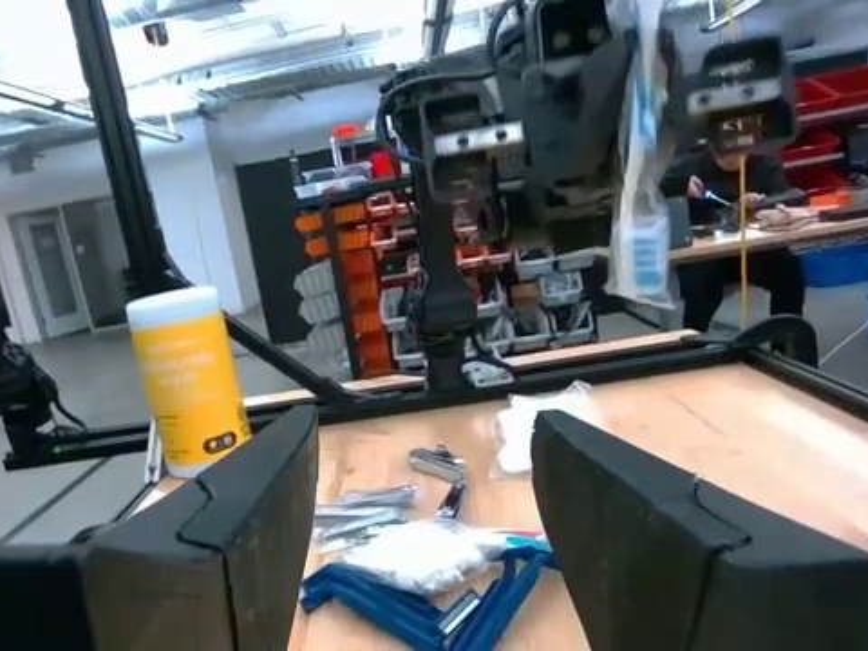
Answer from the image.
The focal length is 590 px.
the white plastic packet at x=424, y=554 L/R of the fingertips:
right
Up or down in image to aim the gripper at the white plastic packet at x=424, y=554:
down
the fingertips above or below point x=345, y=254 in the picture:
below
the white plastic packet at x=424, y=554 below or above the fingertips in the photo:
below
